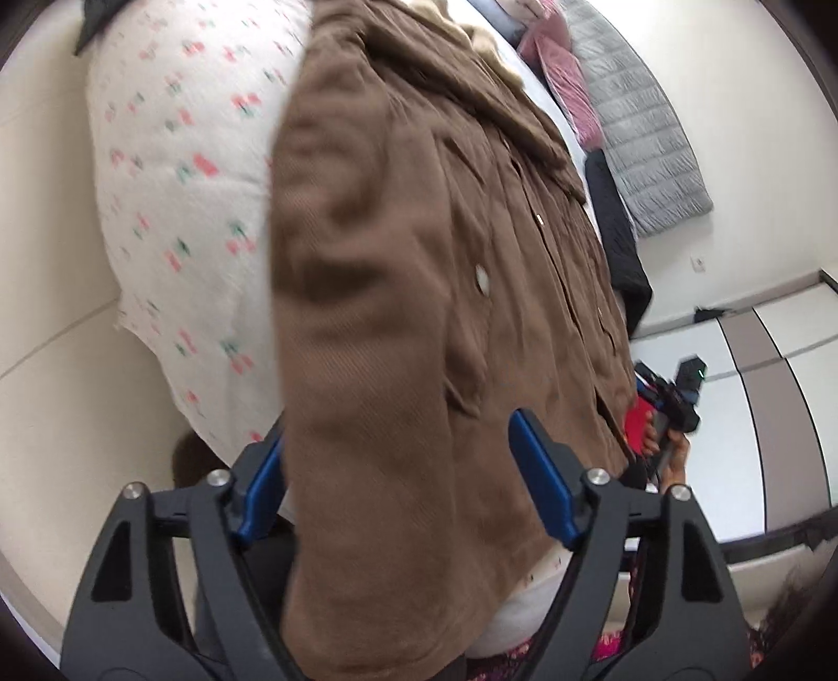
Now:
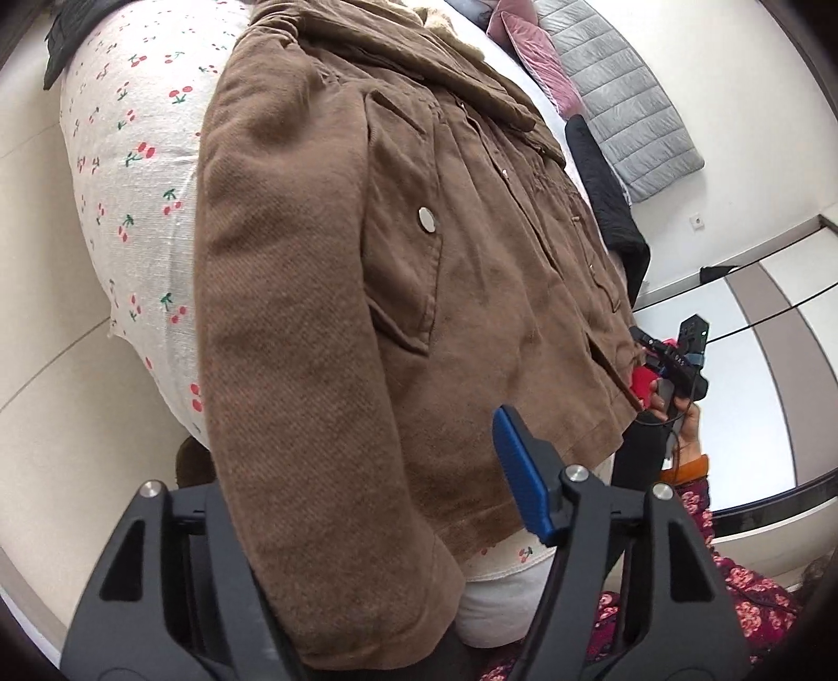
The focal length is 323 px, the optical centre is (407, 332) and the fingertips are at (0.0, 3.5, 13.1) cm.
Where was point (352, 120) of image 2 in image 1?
[432, 177]
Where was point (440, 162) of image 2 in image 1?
[491, 213]
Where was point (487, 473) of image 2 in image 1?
[520, 519]
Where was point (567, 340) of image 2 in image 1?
[579, 397]
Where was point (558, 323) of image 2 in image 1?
[574, 380]
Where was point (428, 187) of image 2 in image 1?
[485, 245]
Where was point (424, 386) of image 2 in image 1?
[476, 447]
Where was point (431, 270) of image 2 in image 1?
[484, 334]
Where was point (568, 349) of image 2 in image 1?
[579, 404]
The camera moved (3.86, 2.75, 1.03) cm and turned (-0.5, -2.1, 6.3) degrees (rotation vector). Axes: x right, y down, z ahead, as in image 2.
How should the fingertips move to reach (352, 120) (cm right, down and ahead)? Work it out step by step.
Same point in image 1: (432, 177)
Lens distortion: too large to triangulate
Estimated depth ≈ 14.8 cm
Right of the camera ≈ -3.0 cm
Down from the camera ≈ -11.7 cm
From the fingertips = (right, down, depth) - fingertips = (-3.0, -11.7, 14.8) - (0.0, 3.5, 13.1) = (-3.0, -15.2, 1.7) cm
Between the fingers? no
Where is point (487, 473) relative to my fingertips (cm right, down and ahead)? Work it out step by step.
Same point in image 1: (520, 519)
Lens distortion: too large to triangulate
Estimated depth ≈ 13.9 cm
Right of the camera ≈ 3.8 cm
Down from the camera ≈ 6.7 cm
From the fingertips = (right, down, depth) - fingertips = (3.8, 6.7, 13.9) - (0.0, 3.5, 13.1) = (3.8, 3.2, 0.8) cm
Between the fingers? no
